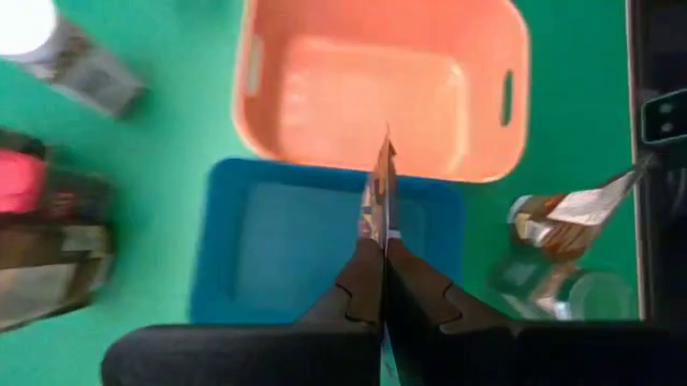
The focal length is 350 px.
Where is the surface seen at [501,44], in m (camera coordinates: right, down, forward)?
(0.127, -0.124, 0.282)

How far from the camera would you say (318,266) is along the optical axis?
312mm

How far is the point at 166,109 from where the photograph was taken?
1.024 ft

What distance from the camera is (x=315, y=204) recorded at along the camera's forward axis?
317mm

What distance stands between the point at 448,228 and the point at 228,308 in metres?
0.195

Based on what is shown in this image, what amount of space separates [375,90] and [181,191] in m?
0.199

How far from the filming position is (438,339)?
55 mm

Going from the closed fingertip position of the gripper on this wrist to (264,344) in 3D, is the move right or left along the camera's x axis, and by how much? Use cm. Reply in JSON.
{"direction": "left", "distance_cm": 1.8}

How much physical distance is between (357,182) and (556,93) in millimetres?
232

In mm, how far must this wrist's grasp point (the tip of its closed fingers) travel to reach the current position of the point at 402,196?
215

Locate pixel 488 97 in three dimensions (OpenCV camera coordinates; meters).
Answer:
(0.124, -0.087, 0.302)

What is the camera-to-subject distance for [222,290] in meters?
0.295

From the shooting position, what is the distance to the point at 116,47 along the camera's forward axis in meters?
0.314

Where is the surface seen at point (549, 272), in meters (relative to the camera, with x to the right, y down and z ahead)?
(0.147, 0.056, 0.250)

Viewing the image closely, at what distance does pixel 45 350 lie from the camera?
0.282 m

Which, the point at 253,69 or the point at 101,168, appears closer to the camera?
the point at 253,69

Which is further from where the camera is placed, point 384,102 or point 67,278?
point 384,102

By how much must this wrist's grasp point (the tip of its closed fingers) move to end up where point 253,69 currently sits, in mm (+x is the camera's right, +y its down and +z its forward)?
(-79, -114, 150)

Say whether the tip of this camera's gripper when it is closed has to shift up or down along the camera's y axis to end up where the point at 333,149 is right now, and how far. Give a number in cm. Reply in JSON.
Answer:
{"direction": "up", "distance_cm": 6.2}

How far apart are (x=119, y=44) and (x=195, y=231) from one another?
0.186 m

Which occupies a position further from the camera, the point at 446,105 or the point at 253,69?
the point at 446,105

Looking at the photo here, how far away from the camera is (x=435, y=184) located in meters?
0.260

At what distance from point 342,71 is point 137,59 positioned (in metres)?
0.188

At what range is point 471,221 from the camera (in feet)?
1.079

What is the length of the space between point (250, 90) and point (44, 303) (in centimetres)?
20.2
